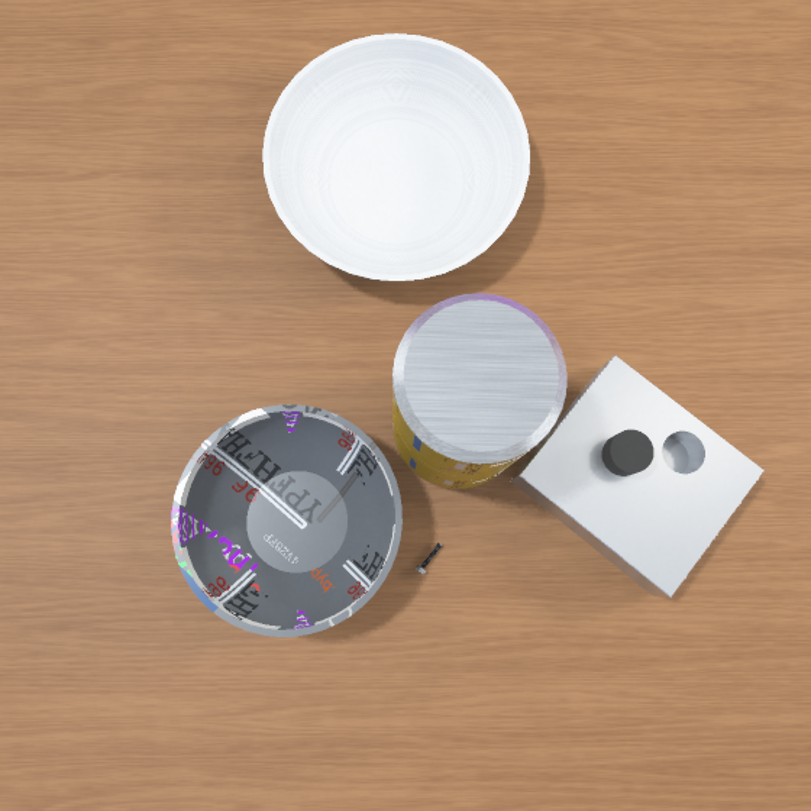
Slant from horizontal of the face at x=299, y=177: 44°
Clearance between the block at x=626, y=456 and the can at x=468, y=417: 0.6 cm
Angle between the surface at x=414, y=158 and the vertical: 90°
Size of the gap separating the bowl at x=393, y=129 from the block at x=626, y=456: 8.2 cm
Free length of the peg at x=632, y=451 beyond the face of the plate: 1.6 cm
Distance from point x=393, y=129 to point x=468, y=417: 21.9 cm
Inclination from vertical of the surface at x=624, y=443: 90°
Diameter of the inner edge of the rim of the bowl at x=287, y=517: 9.8 cm
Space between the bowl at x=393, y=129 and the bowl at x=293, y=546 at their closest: 7.2 cm
